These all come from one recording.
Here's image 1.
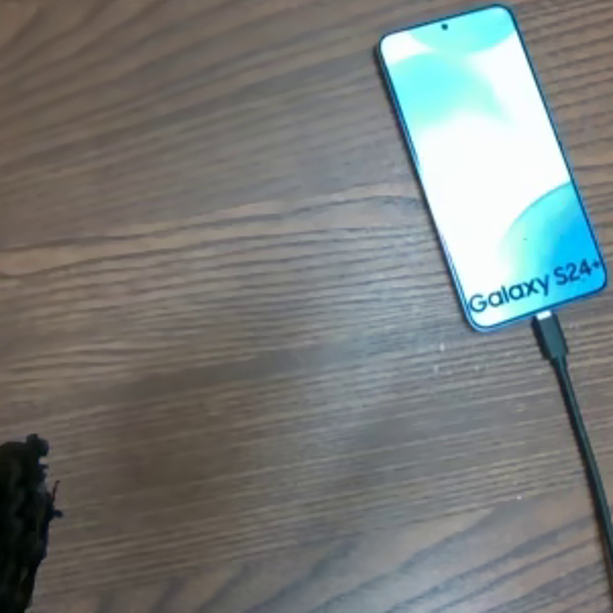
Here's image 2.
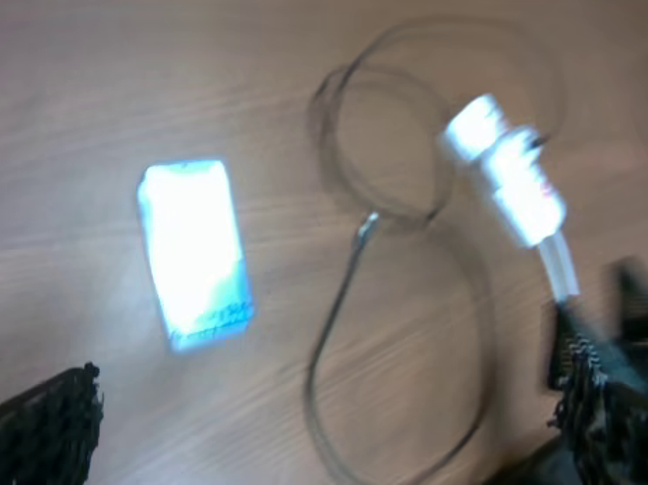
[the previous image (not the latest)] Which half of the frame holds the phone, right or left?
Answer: Right.
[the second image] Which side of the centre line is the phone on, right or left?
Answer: Left.
